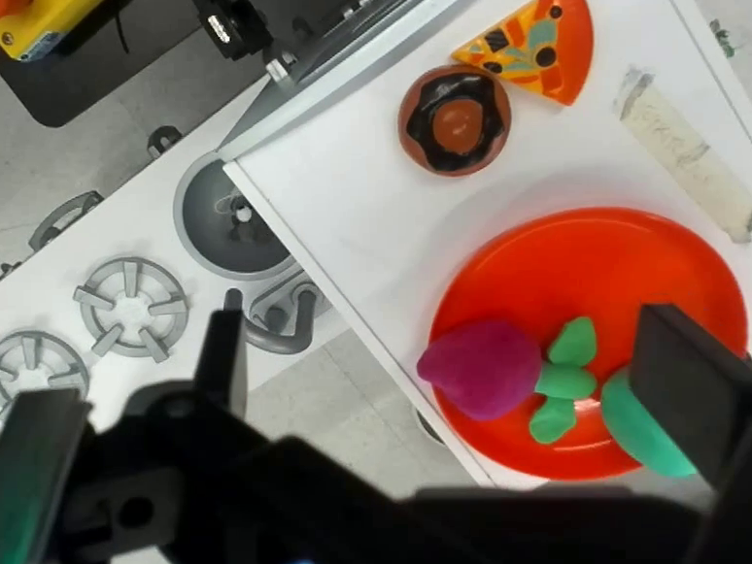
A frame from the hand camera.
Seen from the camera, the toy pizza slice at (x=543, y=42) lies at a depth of 36.5 cm.
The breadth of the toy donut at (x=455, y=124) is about 5.8 cm.
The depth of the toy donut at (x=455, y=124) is 37.5 cm.
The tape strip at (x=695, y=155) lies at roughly 39.6 cm from the camera.
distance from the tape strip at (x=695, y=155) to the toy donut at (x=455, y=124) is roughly 14.0 cm
